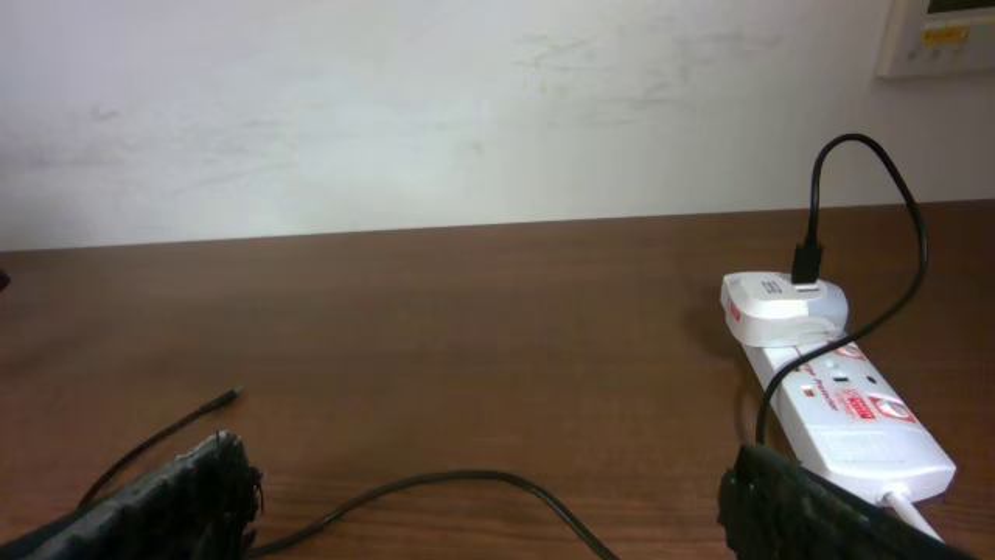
### Compute the distance between the fingertips and the socket at (849, 419). Answer in millimeters.
272

